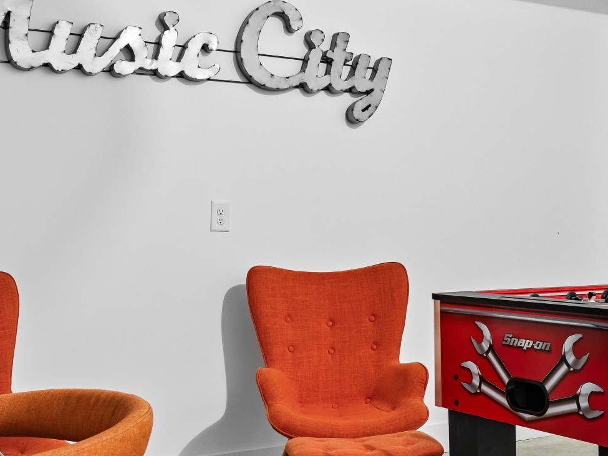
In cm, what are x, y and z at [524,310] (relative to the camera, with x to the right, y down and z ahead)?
(51, 19, 204)

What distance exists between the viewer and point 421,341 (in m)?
4.27

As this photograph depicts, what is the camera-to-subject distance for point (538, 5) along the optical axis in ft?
15.1

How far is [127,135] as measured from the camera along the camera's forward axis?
3.72 meters

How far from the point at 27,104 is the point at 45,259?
1.93 feet

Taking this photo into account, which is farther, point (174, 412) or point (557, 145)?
point (557, 145)

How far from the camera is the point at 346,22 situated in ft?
13.5

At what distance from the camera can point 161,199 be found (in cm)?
377

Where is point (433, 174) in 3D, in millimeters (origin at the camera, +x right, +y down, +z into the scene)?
(628, -260, 4304)

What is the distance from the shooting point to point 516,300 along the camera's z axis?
2.03 meters

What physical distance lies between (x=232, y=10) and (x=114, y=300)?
1305 millimetres

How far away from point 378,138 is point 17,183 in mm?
1568

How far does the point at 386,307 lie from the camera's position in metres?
3.61

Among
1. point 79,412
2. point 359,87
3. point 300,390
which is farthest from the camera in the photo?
point 359,87

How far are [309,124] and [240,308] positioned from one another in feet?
2.85

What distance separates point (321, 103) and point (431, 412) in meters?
1.56

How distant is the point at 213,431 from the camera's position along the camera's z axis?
12.6ft

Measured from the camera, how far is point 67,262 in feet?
11.9

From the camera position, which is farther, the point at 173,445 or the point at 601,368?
the point at 173,445

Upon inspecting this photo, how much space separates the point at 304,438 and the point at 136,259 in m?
1.18

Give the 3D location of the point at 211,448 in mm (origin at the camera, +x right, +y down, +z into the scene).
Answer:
(-381, 925, 3826)

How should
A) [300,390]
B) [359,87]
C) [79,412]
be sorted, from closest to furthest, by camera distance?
[79,412]
[300,390]
[359,87]

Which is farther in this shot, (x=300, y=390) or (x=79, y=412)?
(x=300, y=390)
